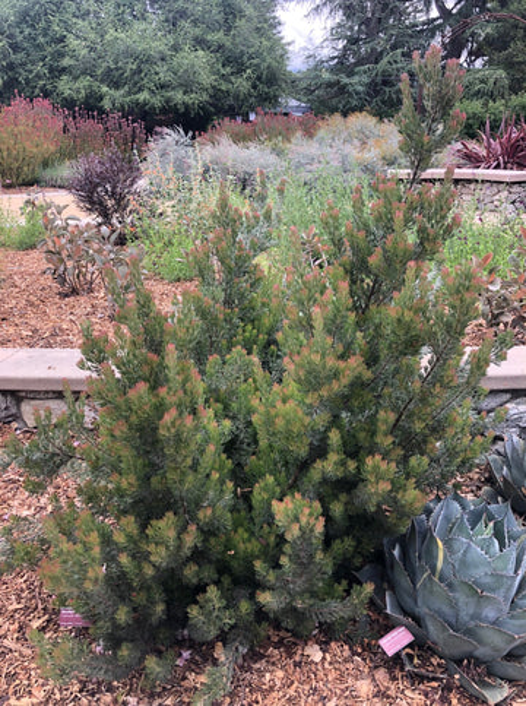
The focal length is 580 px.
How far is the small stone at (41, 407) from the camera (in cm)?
281.8
